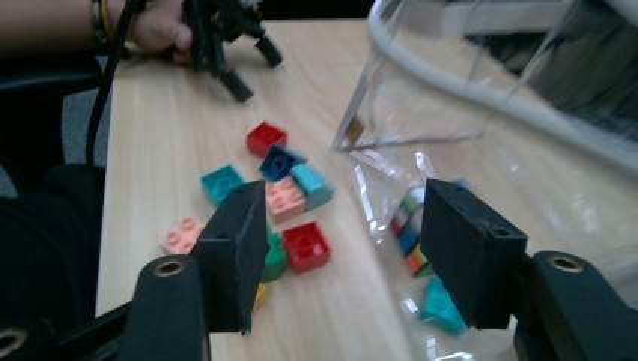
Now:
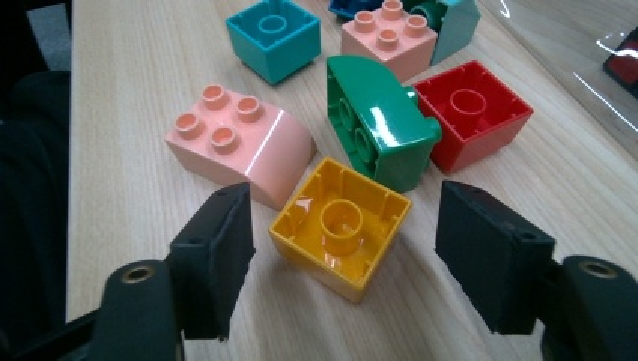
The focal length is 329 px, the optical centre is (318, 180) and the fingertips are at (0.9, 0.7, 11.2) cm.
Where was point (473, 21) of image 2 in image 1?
[328, 193]
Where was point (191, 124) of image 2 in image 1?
[174, 237]
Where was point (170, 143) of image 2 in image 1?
[162, 246]
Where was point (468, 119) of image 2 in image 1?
[303, 251]
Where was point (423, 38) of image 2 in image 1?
[297, 202]
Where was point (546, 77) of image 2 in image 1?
[360, 226]
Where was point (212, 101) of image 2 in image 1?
[186, 227]
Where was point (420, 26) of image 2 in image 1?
[296, 197]
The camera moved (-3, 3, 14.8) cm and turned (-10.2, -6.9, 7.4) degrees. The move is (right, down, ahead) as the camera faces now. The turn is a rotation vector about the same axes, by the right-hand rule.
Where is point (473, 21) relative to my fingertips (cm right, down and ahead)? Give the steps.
Match in image 1: (328, 193)
Lens distortion: small
With the camera's turn undone = (328, 193) rotated by (10.2, 6.9, -7.4) degrees = (366, 130)
Shift in y = 130 − 21 = 109 px
Pixels from centre = 130 − 180 = -50 px
Depth = (focal length × move down − pixels from centre × move ahead) / shift = (329 × 3 − (-50) × 14.8) / 109 = (987 − (-740)) / 109 = 1727 / 109 = 15.8 cm
Right of the camera ≈ 7.6 cm
Down from the camera ≈ -7.8 cm
Offset = (right, down, depth) − fingertips = (7.6, -7.8, 15.8) − (0.9, 0.7, 11.2) = (6.7, -8.5, 4.6) cm
Between the fingers? no
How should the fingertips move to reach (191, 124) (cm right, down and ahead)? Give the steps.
Match in image 1: (174, 237)
Lens distortion: small
With the camera's turn undone = (174, 237) rotated by (10.2, 6.9, -7.4) degrees = (225, 191)
Shift in y = 191 − 124 = 67 px
Pixels from centre = 191 − 180 = 11 px
Depth = (focal length × move down − pixels from centre × move ahead) / shift = (329 × 3 − 11 × 14.8) / 67 = (987 − 162.8) / 67 = 824.2 / 67 = 12.3 cm
Right of the camera = (x − centre x) × depth / focal length = (191 − 318) × 12.3 / 329 = -4.7 cm
Down from the camera = (y − centre y) × depth / focal length = (124 − 180) × 12.3 / 329 = -2.1 cm
Offset = (right, down, depth) − fingertips = (-4.7, -2.1, 12.3) − (0.9, 0.7, 11.2) = (-5.6, -2.8, 1.1) cm
Between the fingers? no
